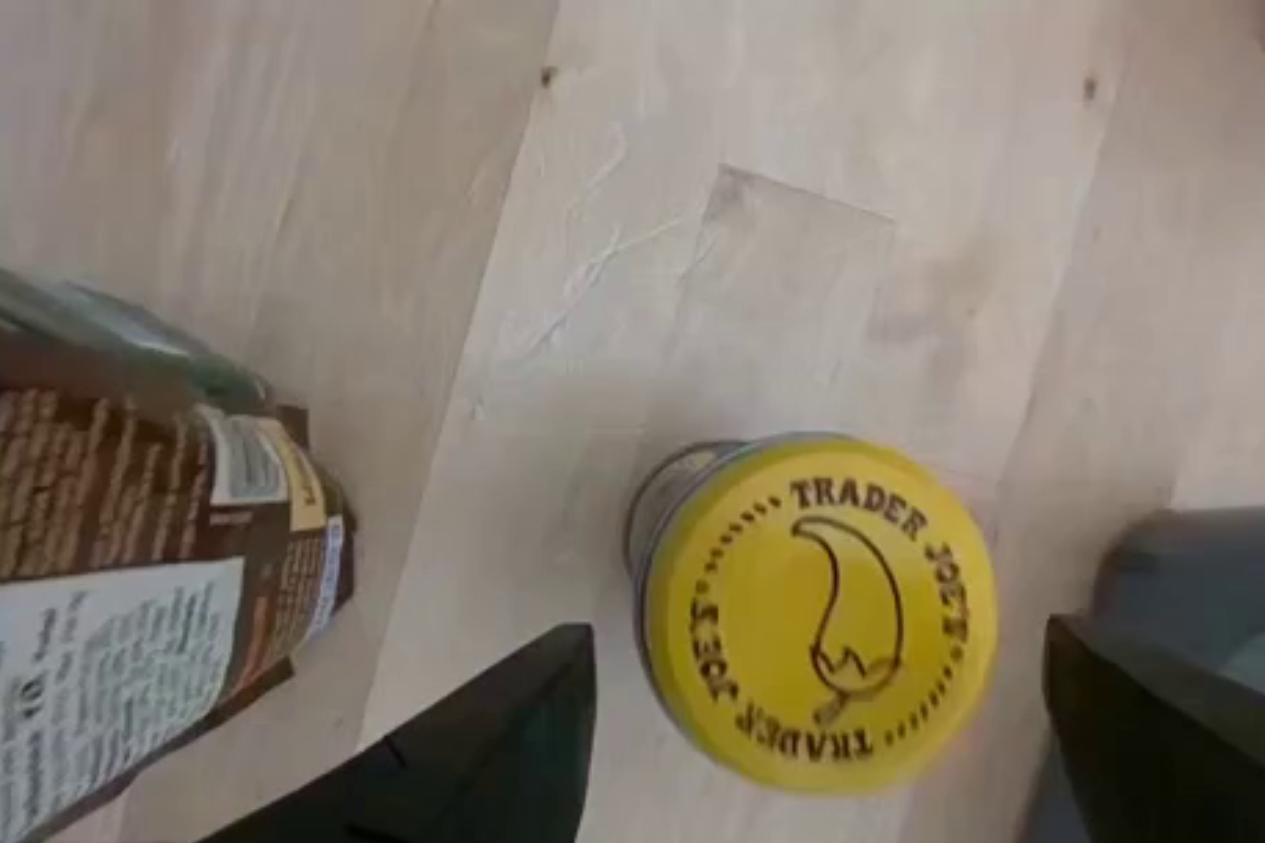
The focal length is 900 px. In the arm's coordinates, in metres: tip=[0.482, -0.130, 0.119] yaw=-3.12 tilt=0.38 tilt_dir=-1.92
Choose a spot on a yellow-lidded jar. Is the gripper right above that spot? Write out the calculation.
Yellow-lidded jar: pixel (818, 614)
Going straight down, the gripper lands at: (793, 642)
Gap right in the picture ≈ 0.003 m
Gap up in the picture ≈ 0.004 m
Picture right, in the arm's axes = (cos(yaw), sin(yaw)) = (cos(-3.12), sin(-3.12)) = (-1.000, -0.022)
Picture up, in the arm's axes = (-sin(yaw), cos(yaw)) = (0.022, -1.000)
Move = gap right × picture right + gap up × picture up = 0.003 × (-1.000, -0.022) + 0.004 × (0.022, -1.000) = (-0.003, -0.004) m
Goal = tip + move = (0.482, -0.130) + (-0.003, -0.004) = (0.479, -0.134) m
Distance to move = √((-0.003)² + (-0.004)²) = 0.005 m
Lined up (within 0.02 m)? 0.005 < 0.02, so yes
